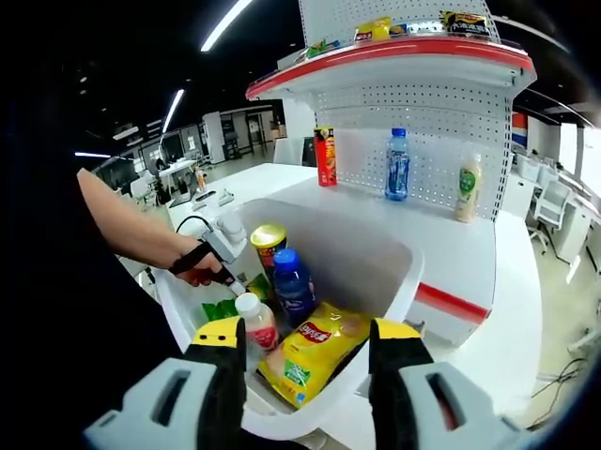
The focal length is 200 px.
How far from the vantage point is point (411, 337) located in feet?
0.241

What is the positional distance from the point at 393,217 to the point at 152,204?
20.846ft

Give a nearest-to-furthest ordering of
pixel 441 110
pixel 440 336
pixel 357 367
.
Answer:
pixel 357 367 → pixel 440 336 → pixel 441 110

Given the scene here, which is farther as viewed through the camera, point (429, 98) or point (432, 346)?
point (429, 98)

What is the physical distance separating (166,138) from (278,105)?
180.52 inches

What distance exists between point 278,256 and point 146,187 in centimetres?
609.6

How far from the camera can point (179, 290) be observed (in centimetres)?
31.0

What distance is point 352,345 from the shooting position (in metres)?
0.255

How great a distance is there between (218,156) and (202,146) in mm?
795

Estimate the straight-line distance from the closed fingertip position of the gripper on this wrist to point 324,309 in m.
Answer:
0.220

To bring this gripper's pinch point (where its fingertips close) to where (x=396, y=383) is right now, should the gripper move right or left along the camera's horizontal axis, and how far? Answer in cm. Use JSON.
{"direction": "right", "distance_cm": 1.9}

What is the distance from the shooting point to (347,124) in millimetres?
630

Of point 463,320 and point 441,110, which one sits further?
point 441,110

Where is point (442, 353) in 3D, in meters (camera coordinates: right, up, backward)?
(0.276, -0.266, -0.273)

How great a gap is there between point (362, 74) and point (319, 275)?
0.486 meters

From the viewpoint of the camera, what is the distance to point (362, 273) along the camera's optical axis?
1.075 feet

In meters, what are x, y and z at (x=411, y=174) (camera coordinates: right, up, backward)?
(0.316, 0.155, -0.537)

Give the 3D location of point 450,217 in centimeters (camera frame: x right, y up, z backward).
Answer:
(36.9, 2.2, -42.2)

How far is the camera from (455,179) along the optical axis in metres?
0.438

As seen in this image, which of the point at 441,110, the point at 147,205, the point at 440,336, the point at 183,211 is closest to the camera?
the point at 440,336

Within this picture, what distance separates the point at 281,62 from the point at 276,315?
12.704 feet

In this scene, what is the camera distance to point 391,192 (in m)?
0.525

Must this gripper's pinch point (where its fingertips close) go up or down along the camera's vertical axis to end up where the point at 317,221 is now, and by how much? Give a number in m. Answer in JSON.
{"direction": "up", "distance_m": 0.062}

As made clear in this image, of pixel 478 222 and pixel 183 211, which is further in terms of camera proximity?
pixel 183 211

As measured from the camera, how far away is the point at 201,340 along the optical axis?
72mm

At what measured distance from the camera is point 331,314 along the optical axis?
1.013 ft

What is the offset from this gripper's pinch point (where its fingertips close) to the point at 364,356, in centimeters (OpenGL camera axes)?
(3.6, -5.7, -1.0)
